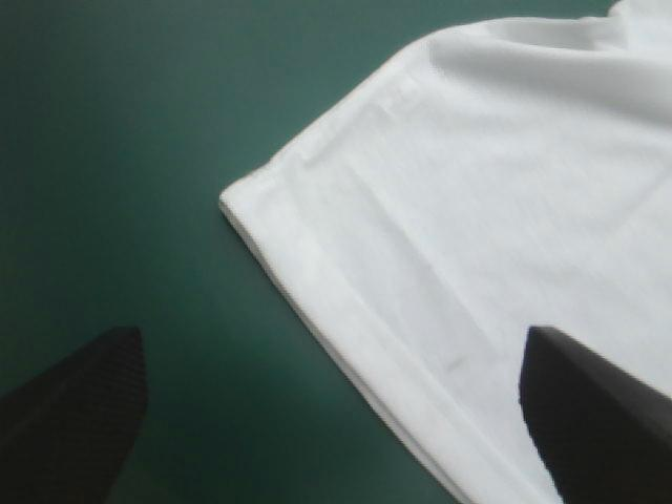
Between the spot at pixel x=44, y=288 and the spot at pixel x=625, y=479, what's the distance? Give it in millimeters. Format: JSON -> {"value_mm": 195}
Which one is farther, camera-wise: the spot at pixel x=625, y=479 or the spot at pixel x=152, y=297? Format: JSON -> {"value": "spot at pixel x=152, y=297"}
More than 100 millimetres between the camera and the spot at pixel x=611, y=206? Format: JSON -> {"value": true}
